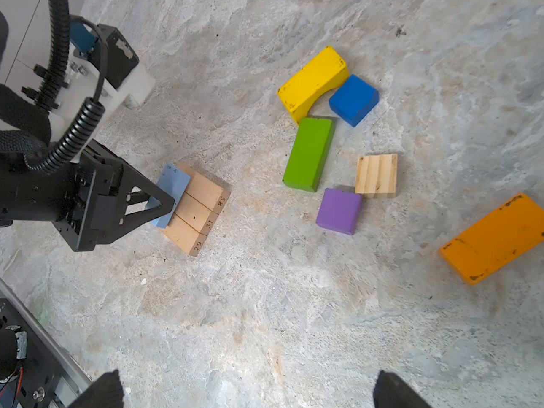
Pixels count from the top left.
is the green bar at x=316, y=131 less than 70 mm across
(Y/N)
Y.

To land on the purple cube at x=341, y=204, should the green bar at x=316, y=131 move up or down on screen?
Down.

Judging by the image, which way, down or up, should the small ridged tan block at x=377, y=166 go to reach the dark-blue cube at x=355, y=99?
Up.

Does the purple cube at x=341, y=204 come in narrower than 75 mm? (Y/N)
Y.

